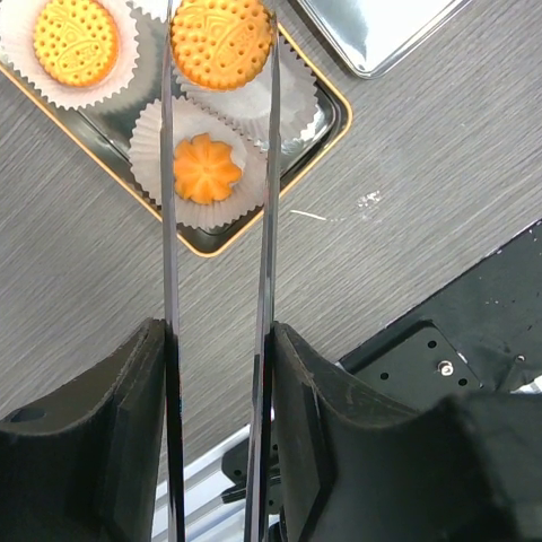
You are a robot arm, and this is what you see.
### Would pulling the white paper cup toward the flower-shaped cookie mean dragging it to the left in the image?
yes

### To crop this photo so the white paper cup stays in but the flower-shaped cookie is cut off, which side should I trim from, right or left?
left

